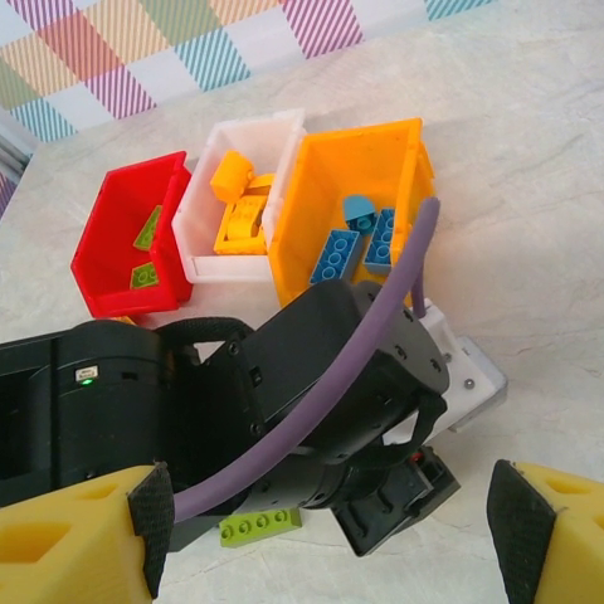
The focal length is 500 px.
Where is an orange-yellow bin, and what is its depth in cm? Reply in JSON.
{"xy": [379, 162], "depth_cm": 48.1}
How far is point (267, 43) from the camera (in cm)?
68.2
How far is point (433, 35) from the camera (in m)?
0.61
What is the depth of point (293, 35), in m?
0.67
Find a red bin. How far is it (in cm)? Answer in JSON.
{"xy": [107, 257], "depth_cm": 57.6}
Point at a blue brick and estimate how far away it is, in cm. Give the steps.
Pixel: (340, 257)
Opposite edges: (322, 253), (355, 267)
Apparent size = √((355 - 322)² + (267 - 253)²) = 36 px
Actual size ≈ 3.6 cm
Distance from the camera = focal length · actual size / apparent size = 500 · 3.6 / 36 = 50.0 cm
